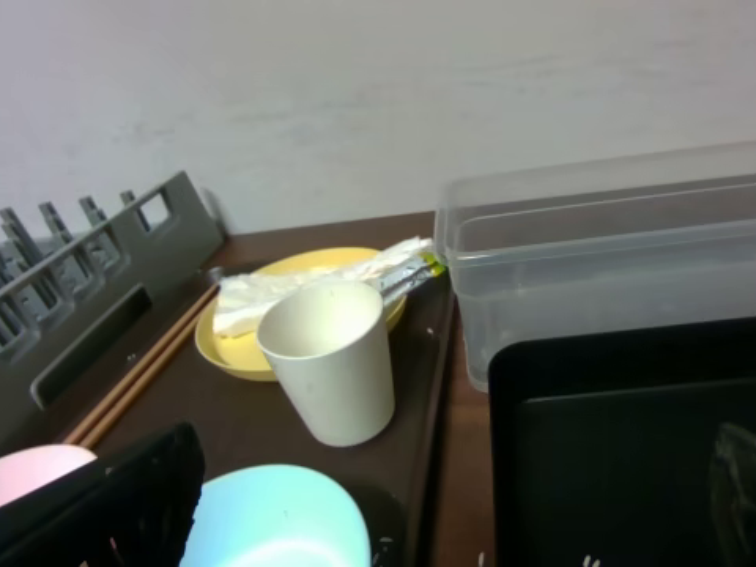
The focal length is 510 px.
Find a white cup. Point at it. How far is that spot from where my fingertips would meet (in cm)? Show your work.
Where the fingertips would meet: at (446, 469), depth ≈ 9.5 cm
White cup: at (320, 331), depth ≈ 33.0 cm
Ahead = object depth - fingertip depth = 33.0 - 9.5 = 23.5 cm
Right of the fingertips ≈ -8.2 cm
Down from the fingertips ≈ -0.3 cm
Distance = √(ahead² + right² + down²) = √(23.5² + (-8.2)² + (-0.3)²) = 24.9 cm
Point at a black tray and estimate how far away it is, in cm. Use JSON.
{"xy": [615, 402], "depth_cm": 31.7}
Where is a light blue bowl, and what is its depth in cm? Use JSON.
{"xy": [274, 517], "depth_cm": 25.3}
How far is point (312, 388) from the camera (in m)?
0.280
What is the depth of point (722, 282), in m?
0.304
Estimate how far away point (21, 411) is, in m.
0.366
